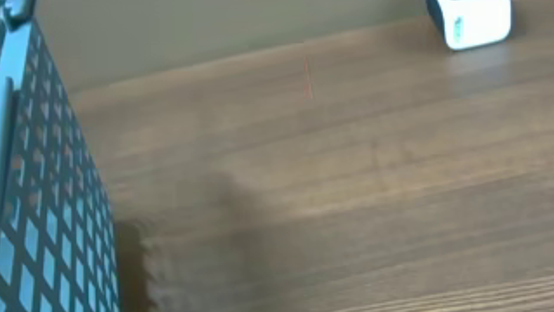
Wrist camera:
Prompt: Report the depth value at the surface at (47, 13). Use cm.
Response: Approx. 83.3 centimetres

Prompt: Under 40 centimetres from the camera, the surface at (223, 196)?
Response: No

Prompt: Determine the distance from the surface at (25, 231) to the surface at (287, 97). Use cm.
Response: Approx. 50.4 centimetres

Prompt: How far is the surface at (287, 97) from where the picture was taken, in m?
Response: Approx. 0.757 metres

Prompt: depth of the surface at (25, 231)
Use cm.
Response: Approx. 28.7 centimetres

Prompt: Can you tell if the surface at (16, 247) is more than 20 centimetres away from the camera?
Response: Yes

